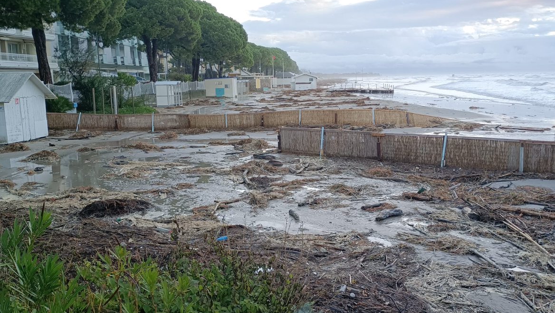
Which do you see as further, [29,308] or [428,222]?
[428,222]

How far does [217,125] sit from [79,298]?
80.5ft

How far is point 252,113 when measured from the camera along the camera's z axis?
28294 mm

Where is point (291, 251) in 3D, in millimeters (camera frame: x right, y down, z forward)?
(225, 1483, 7517)

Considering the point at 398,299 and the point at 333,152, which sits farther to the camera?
the point at 333,152

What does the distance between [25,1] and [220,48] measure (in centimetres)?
4656

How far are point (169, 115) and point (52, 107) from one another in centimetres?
792

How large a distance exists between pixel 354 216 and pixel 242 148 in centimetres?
1045

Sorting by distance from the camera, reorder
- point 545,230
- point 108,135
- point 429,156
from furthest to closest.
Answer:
point 108,135, point 429,156, point 545,230

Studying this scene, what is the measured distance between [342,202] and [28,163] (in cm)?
1205

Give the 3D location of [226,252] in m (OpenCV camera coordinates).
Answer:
(-0.57, 1.08, 5.43)

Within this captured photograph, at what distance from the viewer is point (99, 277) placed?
427cm

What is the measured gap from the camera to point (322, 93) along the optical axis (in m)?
74.7

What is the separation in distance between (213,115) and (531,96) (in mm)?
46672

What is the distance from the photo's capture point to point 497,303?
5.97 meters

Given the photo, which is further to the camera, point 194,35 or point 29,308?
point 194,35

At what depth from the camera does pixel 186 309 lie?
351 cm

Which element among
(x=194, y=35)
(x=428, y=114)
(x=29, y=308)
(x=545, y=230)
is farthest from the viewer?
(x=194, y=35)

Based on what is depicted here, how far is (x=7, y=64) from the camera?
137 feet

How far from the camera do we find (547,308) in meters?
5.80

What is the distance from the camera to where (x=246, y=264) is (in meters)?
4.92

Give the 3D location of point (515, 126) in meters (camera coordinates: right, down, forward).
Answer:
(13.76, -1.73, 27.94)

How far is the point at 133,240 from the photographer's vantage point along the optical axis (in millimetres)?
7951
